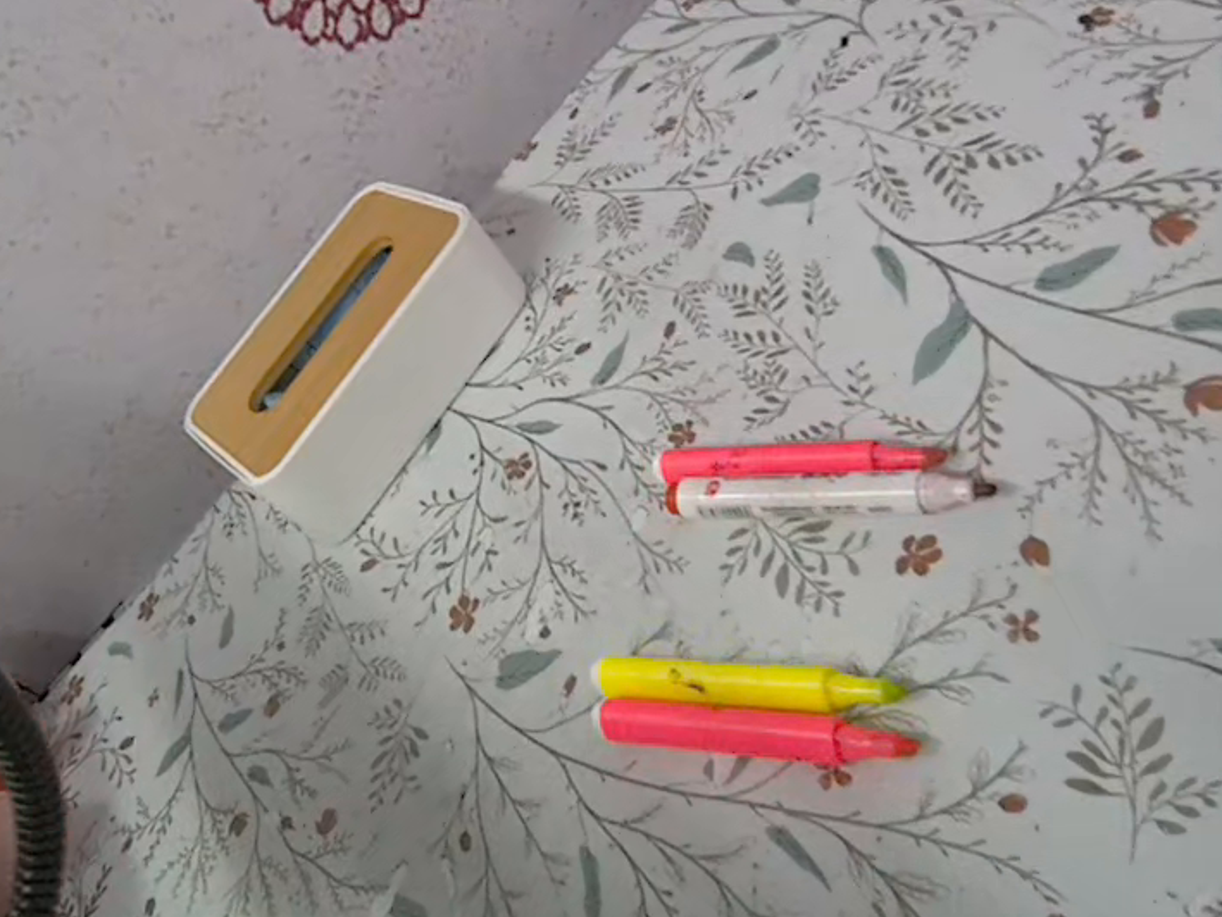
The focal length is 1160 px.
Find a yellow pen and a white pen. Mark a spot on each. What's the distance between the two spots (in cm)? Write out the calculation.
Yellow pen: at (714, 685), depth ~ 42.0 cm
White pen: at (874, 490), depth ~ 42.9 cm
Difference across the image ~ 9.0 cm
Depth difference = 42.9 - 42.0 = 0.9 cm
Straight-line distance = sqrt(difference across the image**2 + depth difference**2) = sqrt(9.0**2 + 0.9**2) = 9.0 cm
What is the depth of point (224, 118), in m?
0.71
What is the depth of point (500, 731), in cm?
48.4
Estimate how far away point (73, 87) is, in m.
0.67
